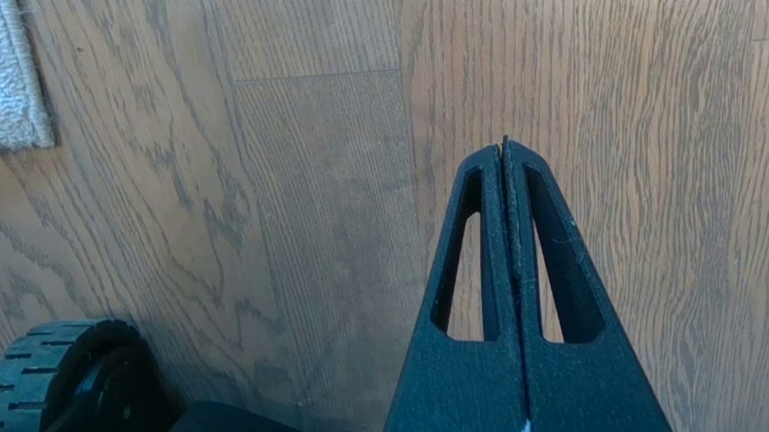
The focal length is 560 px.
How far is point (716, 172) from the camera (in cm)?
43.3
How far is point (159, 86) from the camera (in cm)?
41.8
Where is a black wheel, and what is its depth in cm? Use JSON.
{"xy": [39, 372], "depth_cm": 39.6}
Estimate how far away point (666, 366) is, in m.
0.499
